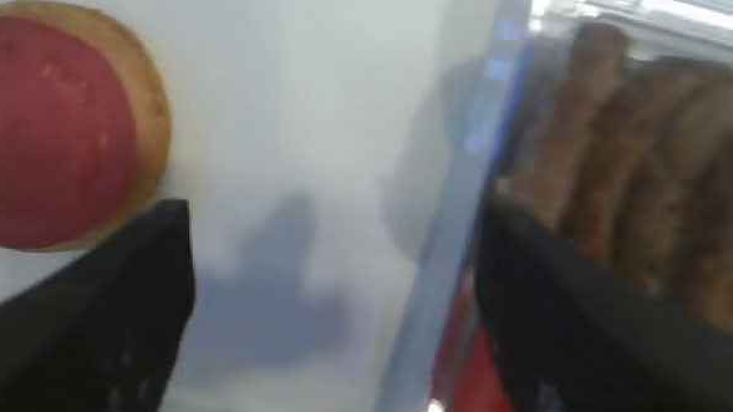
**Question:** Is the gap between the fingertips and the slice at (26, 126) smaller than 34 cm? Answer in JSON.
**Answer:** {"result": true}

